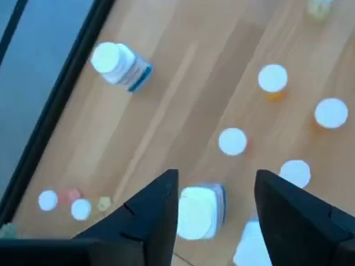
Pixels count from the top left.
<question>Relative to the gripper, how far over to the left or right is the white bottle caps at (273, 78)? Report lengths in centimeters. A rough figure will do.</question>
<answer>right: 7</answer>
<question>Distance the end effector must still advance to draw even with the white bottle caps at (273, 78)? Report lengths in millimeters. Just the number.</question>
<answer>181</answer>
